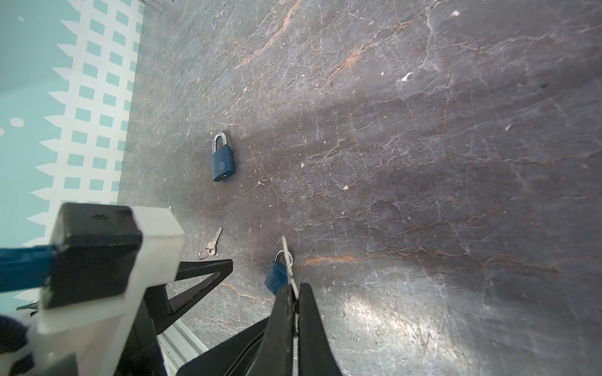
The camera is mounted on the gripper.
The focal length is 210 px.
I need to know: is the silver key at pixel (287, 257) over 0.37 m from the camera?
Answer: no
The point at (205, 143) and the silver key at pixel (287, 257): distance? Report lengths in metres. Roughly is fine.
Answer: 0.23
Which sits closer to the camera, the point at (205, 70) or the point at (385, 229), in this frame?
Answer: point at (385, 229)
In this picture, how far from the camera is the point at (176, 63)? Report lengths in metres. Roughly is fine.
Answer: 0.42
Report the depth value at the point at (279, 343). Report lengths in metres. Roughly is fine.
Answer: 0.06
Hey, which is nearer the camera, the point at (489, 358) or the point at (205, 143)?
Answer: point at (489, 358)
